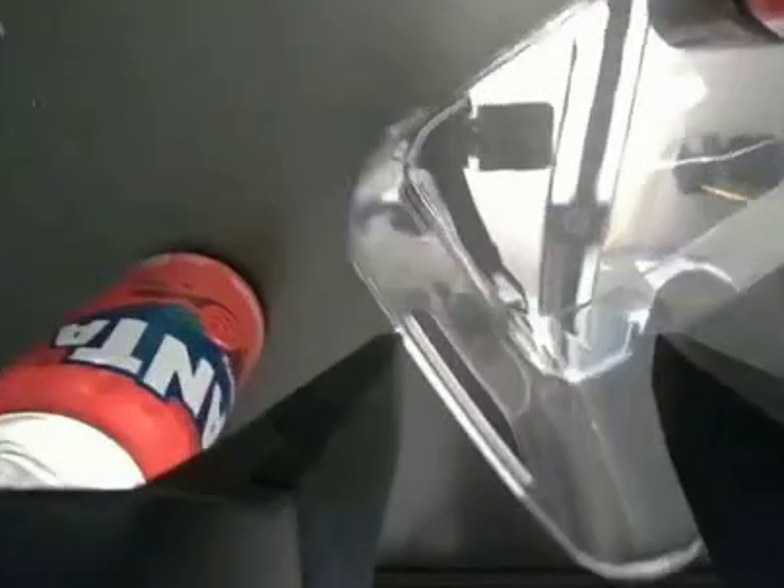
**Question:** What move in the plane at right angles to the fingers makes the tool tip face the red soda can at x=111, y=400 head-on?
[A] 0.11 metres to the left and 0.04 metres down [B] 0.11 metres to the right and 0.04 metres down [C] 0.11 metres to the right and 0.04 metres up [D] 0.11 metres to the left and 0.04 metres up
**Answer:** A

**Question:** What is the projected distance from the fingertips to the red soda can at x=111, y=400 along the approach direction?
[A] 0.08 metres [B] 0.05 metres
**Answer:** B

